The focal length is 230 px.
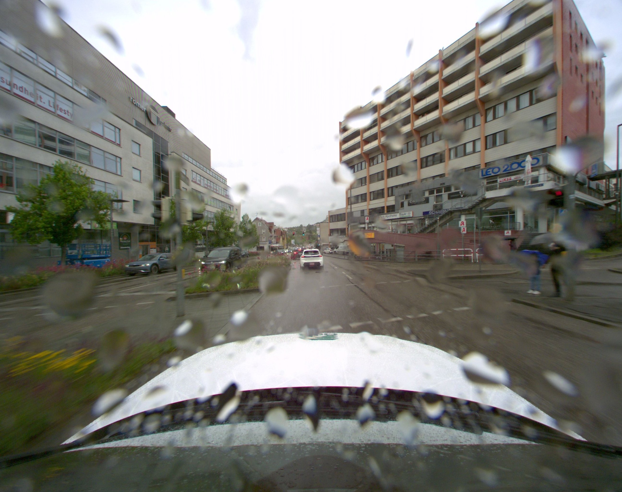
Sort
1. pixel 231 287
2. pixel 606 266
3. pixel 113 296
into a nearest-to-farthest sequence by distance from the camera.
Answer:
pixel 231 287 → pixel 113 296 → pixel 606 266

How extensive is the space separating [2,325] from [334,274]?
1130cm

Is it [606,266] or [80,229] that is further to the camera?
[80,229]

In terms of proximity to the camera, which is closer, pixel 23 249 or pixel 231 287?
pixel 231 287

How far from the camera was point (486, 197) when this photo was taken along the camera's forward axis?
861 inches

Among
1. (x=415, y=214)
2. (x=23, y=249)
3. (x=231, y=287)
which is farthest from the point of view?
(x=415, y=214)

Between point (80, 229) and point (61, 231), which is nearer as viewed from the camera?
point (61, 231)

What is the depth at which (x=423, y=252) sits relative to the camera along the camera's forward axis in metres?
23.3

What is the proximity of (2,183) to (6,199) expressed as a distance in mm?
4864

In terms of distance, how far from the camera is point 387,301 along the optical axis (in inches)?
262

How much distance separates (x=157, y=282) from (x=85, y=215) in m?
14.3

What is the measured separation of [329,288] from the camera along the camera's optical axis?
28.4ft

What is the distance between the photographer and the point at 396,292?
7.83 metres

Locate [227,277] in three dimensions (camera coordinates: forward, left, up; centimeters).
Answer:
(859, 326, -118)

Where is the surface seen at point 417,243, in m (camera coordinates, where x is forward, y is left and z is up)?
(23.94, -10.56, 0.13)

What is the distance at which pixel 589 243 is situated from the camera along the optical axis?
840 inches

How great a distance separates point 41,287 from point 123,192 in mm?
21073

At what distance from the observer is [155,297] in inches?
317

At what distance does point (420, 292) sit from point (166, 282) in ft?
40.8

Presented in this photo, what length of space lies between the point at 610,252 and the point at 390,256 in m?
17.0

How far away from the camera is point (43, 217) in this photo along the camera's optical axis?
58.0 feet

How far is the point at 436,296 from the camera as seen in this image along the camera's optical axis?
276 inches

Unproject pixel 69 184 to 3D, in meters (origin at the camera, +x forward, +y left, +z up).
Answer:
(18.25, 19.28, 4.65)
